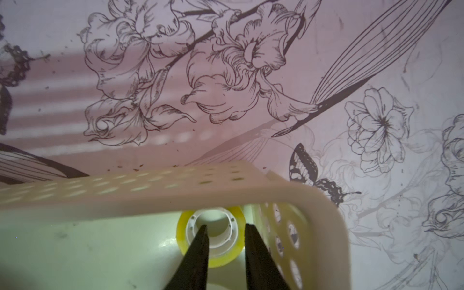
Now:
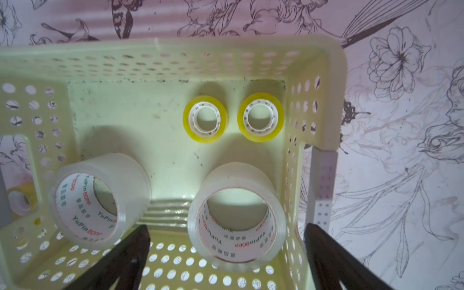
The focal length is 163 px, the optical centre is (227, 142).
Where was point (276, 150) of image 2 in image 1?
hidden
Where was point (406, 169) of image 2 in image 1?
[415, 255]
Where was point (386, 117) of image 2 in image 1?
[380, 195]
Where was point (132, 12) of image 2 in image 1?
[10, 89]
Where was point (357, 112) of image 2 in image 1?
[344, 192]
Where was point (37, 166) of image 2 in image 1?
out of view
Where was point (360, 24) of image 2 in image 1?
[329, 87]
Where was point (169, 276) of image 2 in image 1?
out of view
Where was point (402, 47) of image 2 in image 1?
[382, 111]
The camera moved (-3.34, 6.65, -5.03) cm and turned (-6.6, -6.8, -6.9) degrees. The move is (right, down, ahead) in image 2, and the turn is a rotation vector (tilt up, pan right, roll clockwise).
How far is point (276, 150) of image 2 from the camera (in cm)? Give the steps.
In image 1: hidden, so can't triangulate
Depth by eye ≈ 19.0 cm
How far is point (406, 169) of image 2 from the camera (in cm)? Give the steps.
In image 1: (415, 255)
Lens distortion: small, but non-square pixels can throw off triangulation
Depth by eye ≈ 18.1 cm
